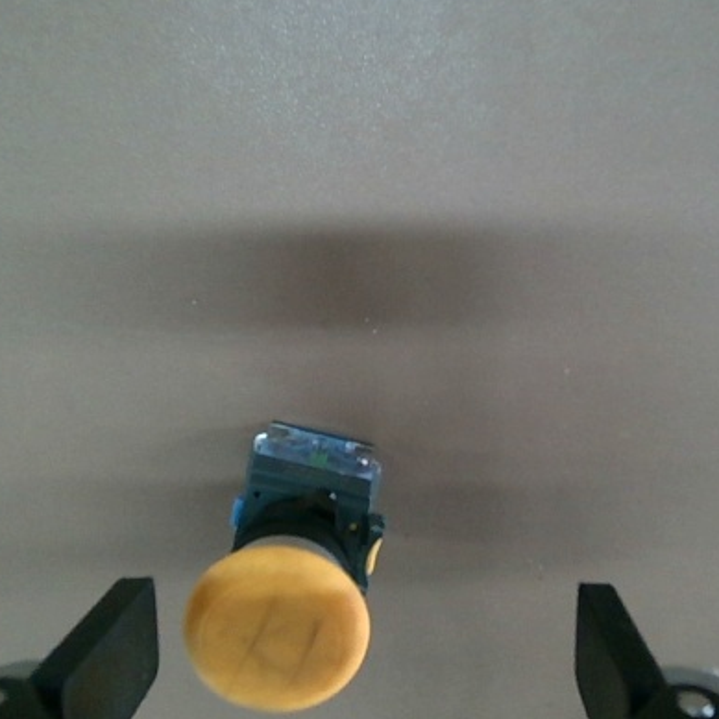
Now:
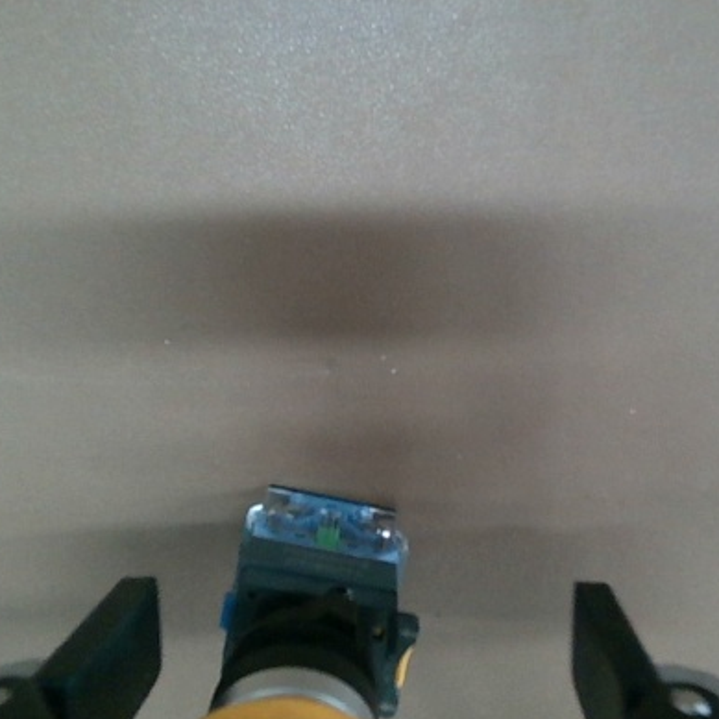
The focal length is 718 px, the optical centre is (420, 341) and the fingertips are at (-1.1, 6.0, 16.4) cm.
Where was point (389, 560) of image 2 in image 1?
[365, 478]
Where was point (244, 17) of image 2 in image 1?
[265, 48]
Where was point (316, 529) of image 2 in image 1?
[309, 453]
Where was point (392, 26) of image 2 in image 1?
[380, 58]
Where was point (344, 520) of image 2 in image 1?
[332, 449]
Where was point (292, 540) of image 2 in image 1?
[290, 459]
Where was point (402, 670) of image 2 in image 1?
[371, 559]
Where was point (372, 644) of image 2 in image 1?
[349, 537]
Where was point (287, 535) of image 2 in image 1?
[285, 455]
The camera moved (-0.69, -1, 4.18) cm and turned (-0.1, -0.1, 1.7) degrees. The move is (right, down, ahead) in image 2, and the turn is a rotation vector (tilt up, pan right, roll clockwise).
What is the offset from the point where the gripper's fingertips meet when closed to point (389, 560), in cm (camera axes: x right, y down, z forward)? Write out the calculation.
In image 1: (365, 478)
Lens distortion: small
Without the rotation = (365, 478) rotated by (0.1, 0.1, -1.7) degrees = (370, 478)
Parallax in y = 478 - 560 = -82 px
Pixels from centre = 478 - 341 = 137 px
Depth = (focal length * move down - pixels from centre * move ahead) / parallax = (718 * (-1) - 137 * 4.18) / (-82) = (-718 - 572.66) / (-82) = -1290.66 / (-82) = 15.7 cm
Right of the camera = (x - centre x) * depth / focal length = (389 - 420) * 15.7 / 718 = -0.7 cm
Down from the camera = (y - centre y) * depth / focal length = (560 - 341) * 15.7 / 718 = 4.8 cm
Offset = (right, down, depth) - fingertips = (-0.7, 4.8, 15.7) - (-1.1, 6.0, 16.4) = (0.4, -1.2, -0.7) cm
Between the fingers? maybe
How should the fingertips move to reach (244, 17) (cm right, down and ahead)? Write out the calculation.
In image 1: (265, 48)
Lens distortion: small
Without the rotation = (265, 48) rotated by (0.1, 0.1, -1.7) degrees = (258, 51)
Parallax in y = 51 - 17 = 34 px
Pixels from centre = 51 - 341 = -290 px
Depth = (focal length * move down - pixels from centre * move ahead) / parallax = (718 * (-1) - (-290) * 4.18) / 34 = (-718 - (-1212.2)) / 34 = 494.2 / 34 = 14.5 cm
Right of the camera = (x - centre x) * depth / focal length = (244 - 420) * 14.5 / 718 = -3.6 cm
Down from the camera = (y - centre y) * depth / focal length = (17 - 341) * 14.5 / 718 = -6.5 cm
Offset = (right, down, depth) - fingertips = (-3.6, -6.5, 14.5) - (-1.1, 6.0, 16.4) = (-2.5, -12.5, -1.9) cm
Between the fingers? no
